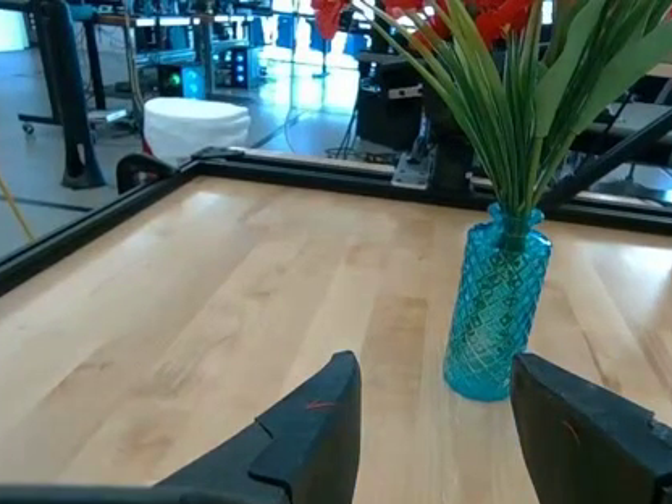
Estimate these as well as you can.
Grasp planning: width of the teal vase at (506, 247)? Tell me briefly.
Measured across, the teal vase at (506, 247) comes to 52 mm.
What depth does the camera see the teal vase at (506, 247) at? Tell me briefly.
The teal vase at (506, 247) has a depth from the camera of 330 mm.
